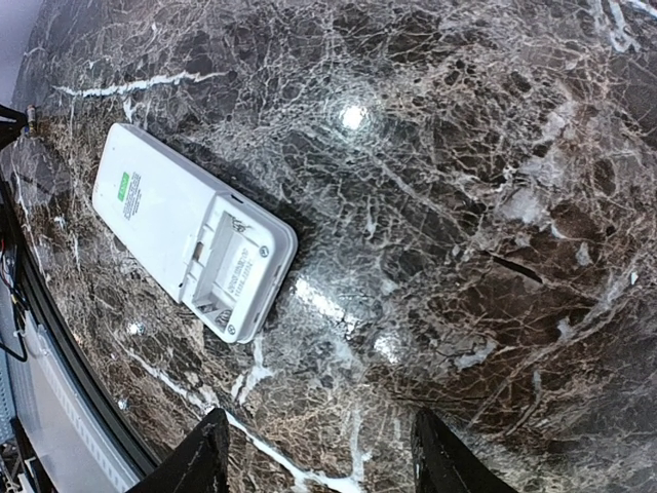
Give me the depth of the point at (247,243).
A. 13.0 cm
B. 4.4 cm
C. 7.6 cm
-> A. 13.0 cm
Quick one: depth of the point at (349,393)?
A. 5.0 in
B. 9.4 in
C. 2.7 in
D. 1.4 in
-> A. 5.0 in
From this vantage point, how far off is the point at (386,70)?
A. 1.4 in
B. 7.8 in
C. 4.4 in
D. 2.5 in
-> C. 4.4 in
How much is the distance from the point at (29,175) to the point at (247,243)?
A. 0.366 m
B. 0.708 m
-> A. 0.366 m
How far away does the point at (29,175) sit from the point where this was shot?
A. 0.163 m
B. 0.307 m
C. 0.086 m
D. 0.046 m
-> B. 0.307 m
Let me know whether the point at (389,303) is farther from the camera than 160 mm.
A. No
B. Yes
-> A. No
